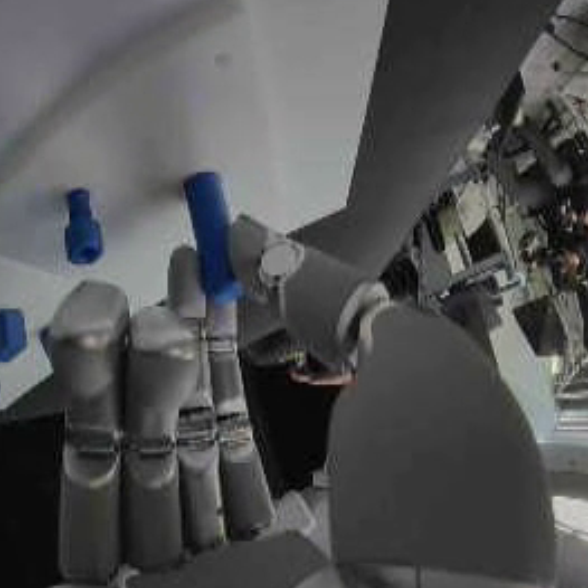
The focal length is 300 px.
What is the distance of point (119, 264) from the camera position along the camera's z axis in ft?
0.497

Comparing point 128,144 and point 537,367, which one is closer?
point 128,144

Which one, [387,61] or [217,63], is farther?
[387,61]

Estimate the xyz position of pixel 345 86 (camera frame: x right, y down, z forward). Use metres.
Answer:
(0.022, -0.071, 0.118)

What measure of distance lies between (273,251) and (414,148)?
0.153 metres

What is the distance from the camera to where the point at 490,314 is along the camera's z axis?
123.5cm

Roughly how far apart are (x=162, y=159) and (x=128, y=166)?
0.042 ft

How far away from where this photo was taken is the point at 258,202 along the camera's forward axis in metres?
0.172

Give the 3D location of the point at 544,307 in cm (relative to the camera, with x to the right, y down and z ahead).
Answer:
(239.5, -0.3, 231.2)

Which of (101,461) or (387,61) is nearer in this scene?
(101,461)

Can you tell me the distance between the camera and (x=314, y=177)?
17.5 centimetres

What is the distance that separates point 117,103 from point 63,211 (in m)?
0.045

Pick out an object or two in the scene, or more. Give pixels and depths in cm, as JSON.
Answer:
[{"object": "blue peg", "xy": [209, 233], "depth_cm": 11.5}]

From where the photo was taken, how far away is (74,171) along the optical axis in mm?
83

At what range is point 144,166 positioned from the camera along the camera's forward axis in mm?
102

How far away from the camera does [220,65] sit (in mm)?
84

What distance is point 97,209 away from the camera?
105mm

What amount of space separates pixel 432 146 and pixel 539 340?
3.199 metres
